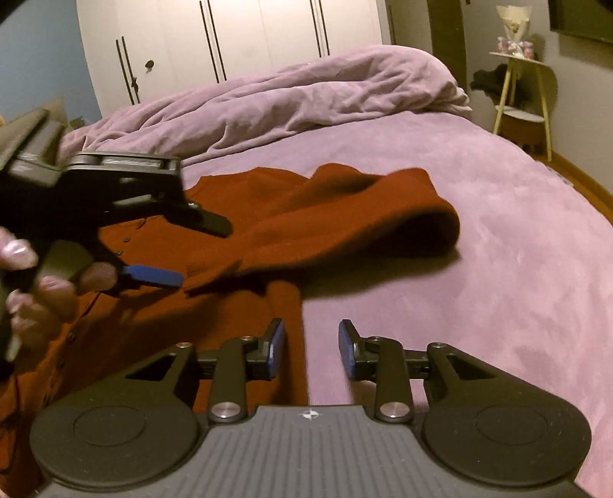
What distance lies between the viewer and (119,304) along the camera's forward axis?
0.755 feet

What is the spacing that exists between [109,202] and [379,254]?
199 mm

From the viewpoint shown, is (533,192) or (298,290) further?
(533,192)

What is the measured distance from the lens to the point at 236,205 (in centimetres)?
34.5

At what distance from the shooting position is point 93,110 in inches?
68.84

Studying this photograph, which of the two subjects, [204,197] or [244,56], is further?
[244,56]

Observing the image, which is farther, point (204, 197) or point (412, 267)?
point (204, 197)

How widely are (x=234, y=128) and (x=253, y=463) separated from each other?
62.8 cm

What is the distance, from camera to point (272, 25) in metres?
1.53

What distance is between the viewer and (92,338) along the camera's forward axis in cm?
20.0

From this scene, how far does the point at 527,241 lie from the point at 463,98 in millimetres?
583

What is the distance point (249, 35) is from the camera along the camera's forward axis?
157.5 cm

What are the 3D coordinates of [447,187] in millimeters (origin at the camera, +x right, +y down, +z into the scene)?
(158, -81, 295)

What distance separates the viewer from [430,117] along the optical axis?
1.772 feet

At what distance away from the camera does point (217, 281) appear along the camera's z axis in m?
0.22

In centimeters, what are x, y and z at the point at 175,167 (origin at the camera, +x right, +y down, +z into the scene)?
(-7.7, -5.2, 14.5)

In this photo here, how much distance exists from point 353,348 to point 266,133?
580 mm

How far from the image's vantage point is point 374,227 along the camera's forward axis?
176 millimetres

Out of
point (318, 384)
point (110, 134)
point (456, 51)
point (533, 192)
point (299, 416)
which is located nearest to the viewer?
point (299, 416)

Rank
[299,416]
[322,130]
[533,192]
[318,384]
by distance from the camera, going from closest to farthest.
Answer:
[299,416] < [318,384] < [533,192] < [322,130]

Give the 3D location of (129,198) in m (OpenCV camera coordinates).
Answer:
(-0.116, -0.039, 0.155)

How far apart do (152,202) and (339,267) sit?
0.14m

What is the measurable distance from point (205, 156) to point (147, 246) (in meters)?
0.33
